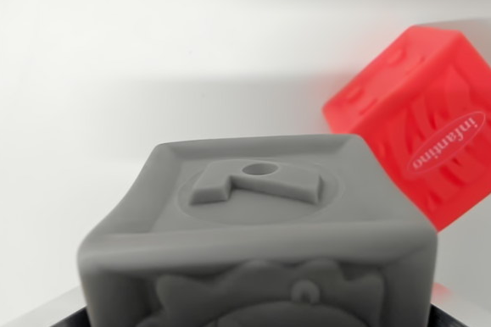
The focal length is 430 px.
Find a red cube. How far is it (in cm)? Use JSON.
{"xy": [447, 130], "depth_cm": 15.1}
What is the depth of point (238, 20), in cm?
19.1
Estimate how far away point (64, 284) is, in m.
0.229
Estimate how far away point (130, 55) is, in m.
0.195
